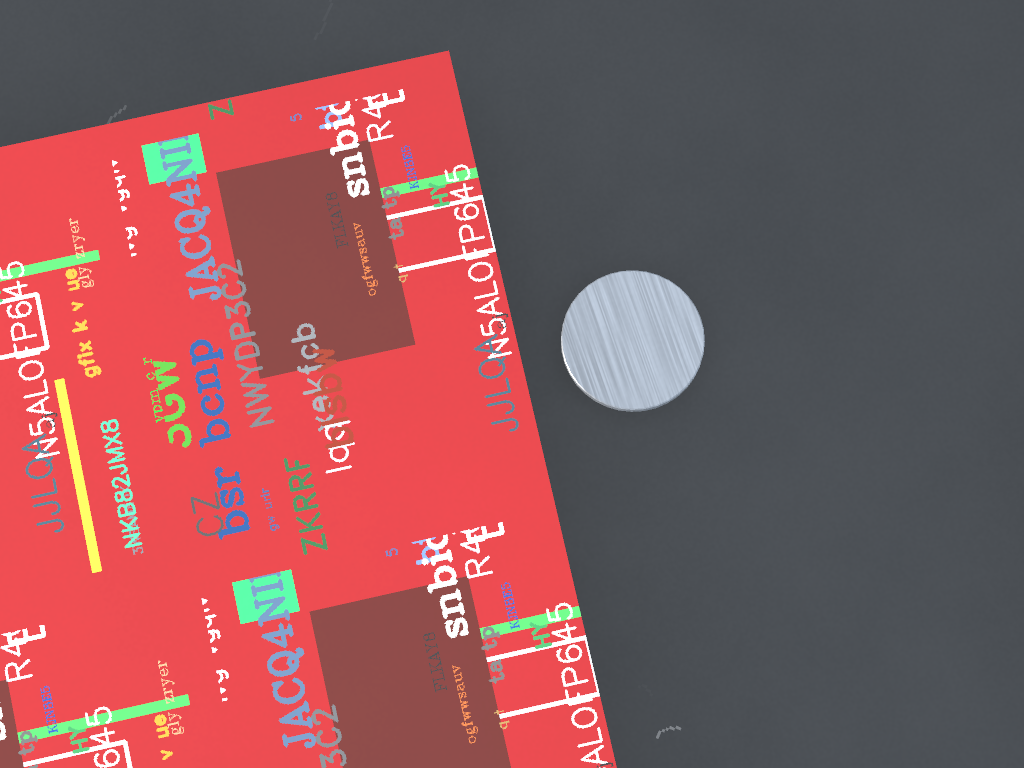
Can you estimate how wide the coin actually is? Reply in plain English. Measured across, the coin comes to 2.6 centimeters.
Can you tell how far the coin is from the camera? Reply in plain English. The depth of the coin is 51.4 centimeters.
